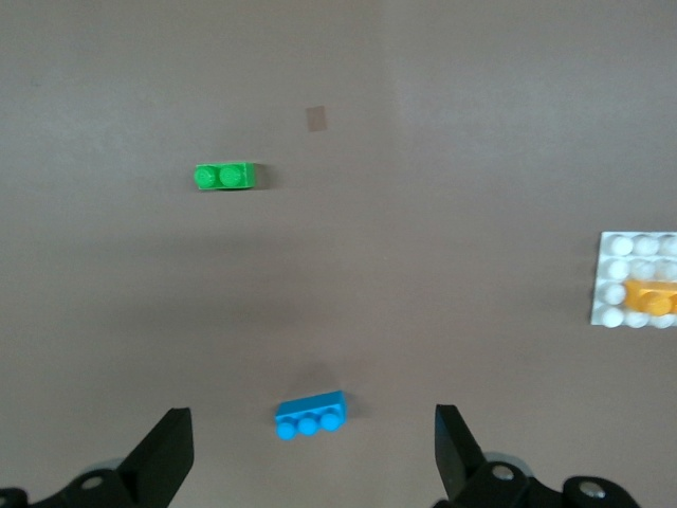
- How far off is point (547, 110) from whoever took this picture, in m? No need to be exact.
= 0.50
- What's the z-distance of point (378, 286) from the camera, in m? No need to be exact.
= 0.56
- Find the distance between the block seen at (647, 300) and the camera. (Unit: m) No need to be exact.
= 0.49
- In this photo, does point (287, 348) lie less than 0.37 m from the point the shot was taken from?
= no
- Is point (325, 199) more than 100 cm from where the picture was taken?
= no
